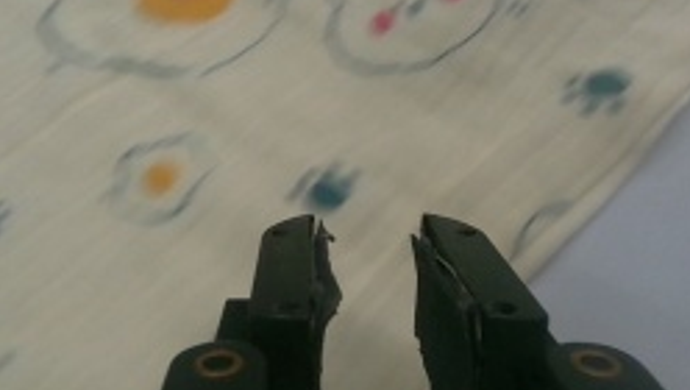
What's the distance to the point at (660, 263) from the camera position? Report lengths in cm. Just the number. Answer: 15.0
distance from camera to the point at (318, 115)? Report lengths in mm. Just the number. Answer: 184
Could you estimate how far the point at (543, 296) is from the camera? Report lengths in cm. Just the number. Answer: 14.8
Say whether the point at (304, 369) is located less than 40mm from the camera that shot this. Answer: no
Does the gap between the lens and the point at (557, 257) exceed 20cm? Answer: no
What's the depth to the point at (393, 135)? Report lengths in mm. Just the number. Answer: 178
